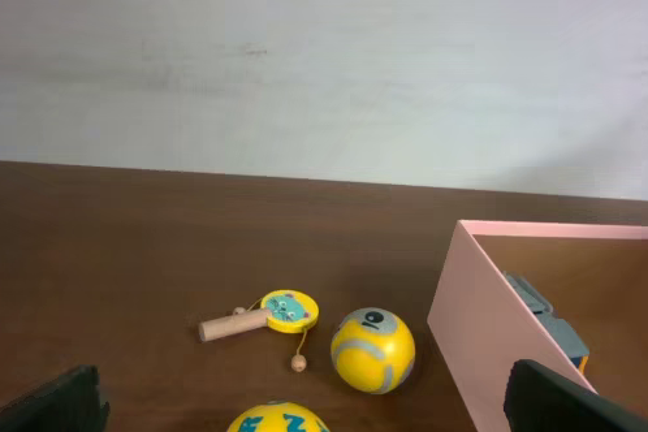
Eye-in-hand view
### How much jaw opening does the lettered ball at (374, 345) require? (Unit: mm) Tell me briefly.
Somewhere near 54 mm.

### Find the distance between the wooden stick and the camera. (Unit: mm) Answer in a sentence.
I'd say 325 mm.

